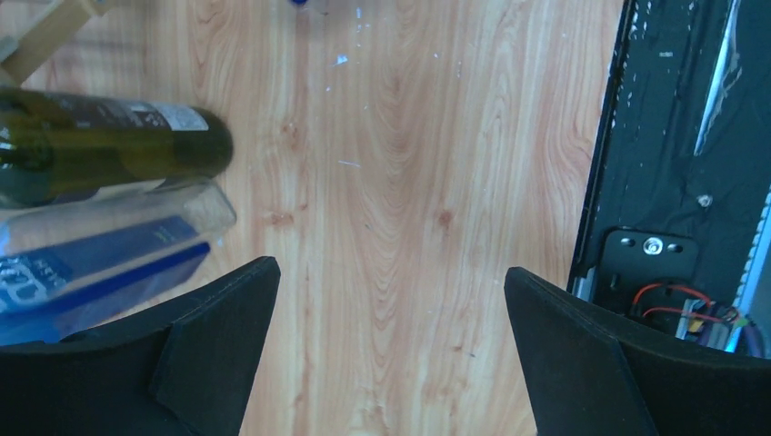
Is the bottle at (86, 145) positioned less than 23 inches from the arm's fingertips?
Options: Yes | No
Yes
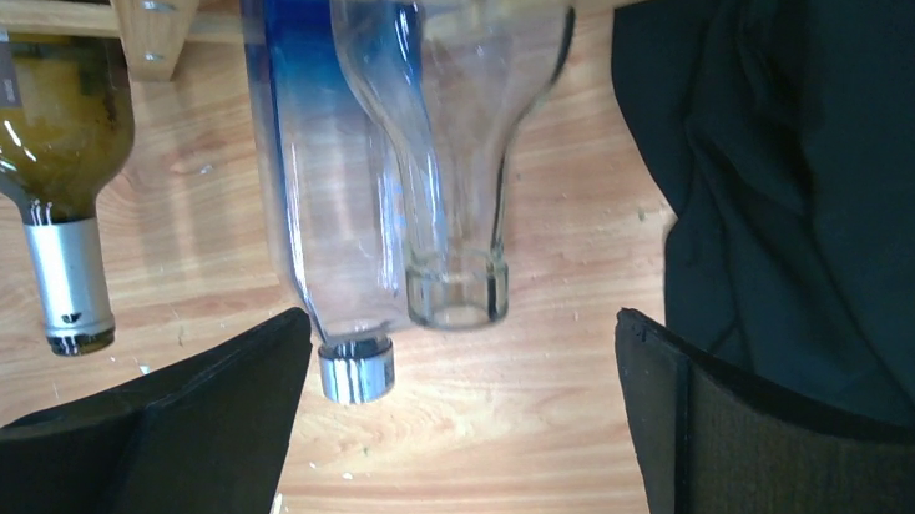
Is the dark wine bottle positioned less than 20 inches from the arm's fingertips?
Options: Yes | No
Yes
